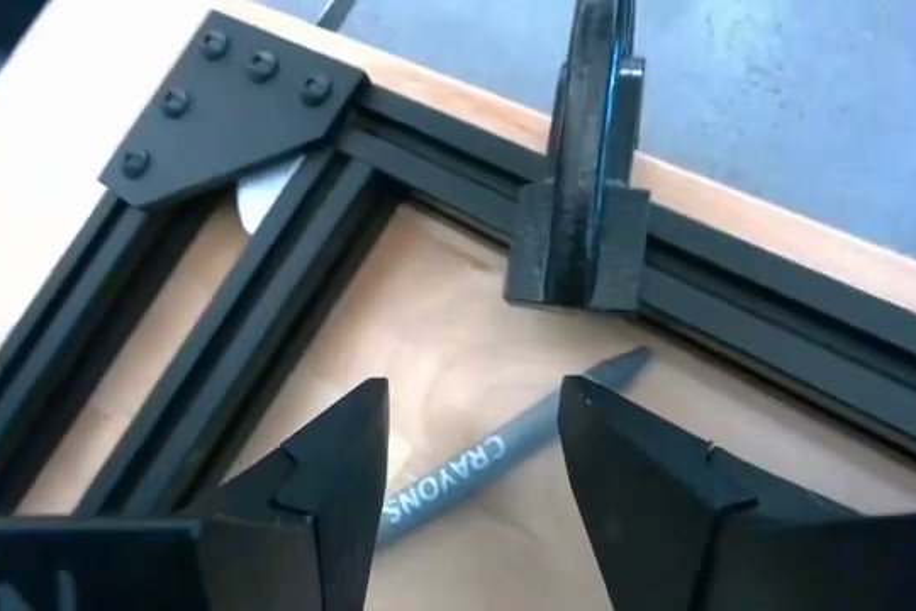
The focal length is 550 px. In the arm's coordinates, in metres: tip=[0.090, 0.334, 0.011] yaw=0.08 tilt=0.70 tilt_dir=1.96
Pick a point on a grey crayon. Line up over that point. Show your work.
Grey crayon: at (485, 462)
Where the gripper would land: (487, 419)
Offset right in the picture ≈ -0.001 m
Offset up in the picture ≈ -0.010 m
Picture right, in the arm's axes = (cos(yaw), sin(yaw)) = (cos(0.08), sin(0.08)) = (0.997, 0.080)
Picture up, in the arm's axes = (-sin(yaw), cos(yaw)) = (-0.080, 0.997)
Move = offset right × picture right + offset up × picture up = -0.001 × (0.997, 0.080) + (-0.010) × (-0.080, 0.997) = (0.000, -0.010) m
Target = tip + move = (0.090, 0.334) + (0.000, -0.010) = (0.090, 0.324) m
Distance to move = √(0.000² + (-0.010)²) = 0.010 m
Lined up already (within 0.02 m)? 0.010 < 0.02, so yes
